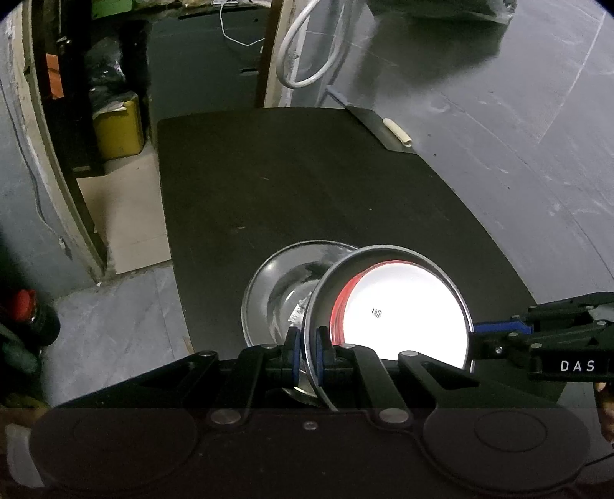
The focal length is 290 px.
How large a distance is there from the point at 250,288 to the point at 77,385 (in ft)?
3.337

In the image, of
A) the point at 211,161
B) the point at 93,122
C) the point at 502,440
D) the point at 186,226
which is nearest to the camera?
the point at 502,440

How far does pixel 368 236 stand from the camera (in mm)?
362

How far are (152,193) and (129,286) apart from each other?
54.1cm

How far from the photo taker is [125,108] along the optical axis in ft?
3.721

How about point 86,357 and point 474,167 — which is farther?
point 86,357

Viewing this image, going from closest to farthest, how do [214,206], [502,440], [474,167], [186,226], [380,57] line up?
[502,440] < [186,226] < [214,206] < [474,167] < [380,57]

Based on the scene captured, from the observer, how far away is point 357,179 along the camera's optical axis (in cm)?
43.1

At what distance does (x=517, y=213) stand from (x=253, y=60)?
107.8 cm

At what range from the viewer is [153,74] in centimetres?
79.0

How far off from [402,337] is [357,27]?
758 millimetres

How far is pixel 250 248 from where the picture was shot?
309mm

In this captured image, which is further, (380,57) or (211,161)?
(380,57)

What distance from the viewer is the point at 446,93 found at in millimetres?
431

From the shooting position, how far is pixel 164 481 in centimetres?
3.5

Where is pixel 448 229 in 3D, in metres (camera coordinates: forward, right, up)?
(0.415, 0.216, 0.054)

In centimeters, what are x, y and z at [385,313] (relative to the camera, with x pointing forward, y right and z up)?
(16.6, 4.4, -2.9)

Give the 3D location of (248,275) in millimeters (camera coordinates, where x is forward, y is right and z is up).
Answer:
(290, -64, -12)

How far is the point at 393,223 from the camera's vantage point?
1.279 ft

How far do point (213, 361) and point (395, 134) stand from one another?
1.963 ft

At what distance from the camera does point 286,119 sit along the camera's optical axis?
1.648 ft

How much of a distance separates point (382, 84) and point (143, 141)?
1.516m

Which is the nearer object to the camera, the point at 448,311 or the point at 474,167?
the point at 448,311
